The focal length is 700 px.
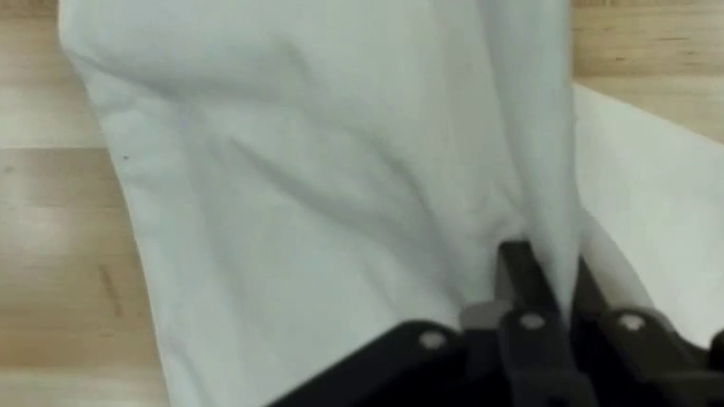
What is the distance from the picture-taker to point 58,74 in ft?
0.972

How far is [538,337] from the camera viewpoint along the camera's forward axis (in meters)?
0.119

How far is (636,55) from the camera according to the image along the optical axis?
259 millimetres

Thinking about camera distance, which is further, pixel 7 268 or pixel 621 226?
pixel 7 268

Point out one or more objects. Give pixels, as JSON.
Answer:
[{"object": "cloth", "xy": [284, 115]}]

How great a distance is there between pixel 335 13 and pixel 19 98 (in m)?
0.155

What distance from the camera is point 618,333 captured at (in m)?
0.120

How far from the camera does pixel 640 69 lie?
26.0cm

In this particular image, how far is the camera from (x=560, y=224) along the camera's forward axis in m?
0.158

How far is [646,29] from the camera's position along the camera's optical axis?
0.256 metres

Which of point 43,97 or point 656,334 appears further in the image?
point 43,97

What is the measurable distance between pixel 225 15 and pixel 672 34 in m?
0.162

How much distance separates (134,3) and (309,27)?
0.059 metres

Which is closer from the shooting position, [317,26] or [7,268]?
[317,26]

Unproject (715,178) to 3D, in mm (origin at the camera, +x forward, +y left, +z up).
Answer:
(257, -135, 10)

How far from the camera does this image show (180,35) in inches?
9.33

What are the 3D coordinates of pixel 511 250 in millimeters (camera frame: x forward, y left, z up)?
(159, -35, -11)

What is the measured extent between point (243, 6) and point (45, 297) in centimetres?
18.0
